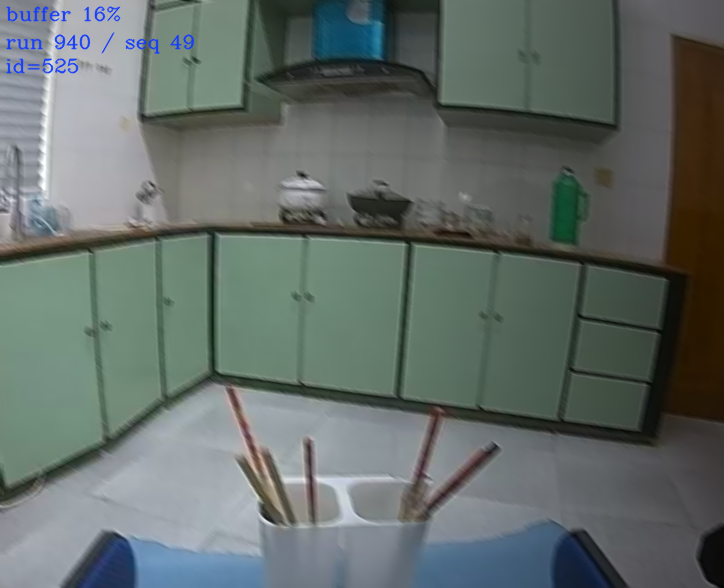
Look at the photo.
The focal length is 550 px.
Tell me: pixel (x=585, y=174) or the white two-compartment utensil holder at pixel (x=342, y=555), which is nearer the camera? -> The white two-compartment utensil holder at pixel (x=342, y=555).
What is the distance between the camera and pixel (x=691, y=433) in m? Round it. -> About 2.3 m.
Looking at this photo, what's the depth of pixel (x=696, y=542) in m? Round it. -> About 1.4 m.
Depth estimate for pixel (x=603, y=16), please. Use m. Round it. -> About 2.1 m.
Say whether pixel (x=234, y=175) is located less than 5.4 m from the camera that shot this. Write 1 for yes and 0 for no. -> 1
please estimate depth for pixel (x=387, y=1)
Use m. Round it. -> About 2.5 m.
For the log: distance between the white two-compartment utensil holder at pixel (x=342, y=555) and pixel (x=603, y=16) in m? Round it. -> About 2.5 m.
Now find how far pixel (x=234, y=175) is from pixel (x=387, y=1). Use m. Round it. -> About 1.3 m.
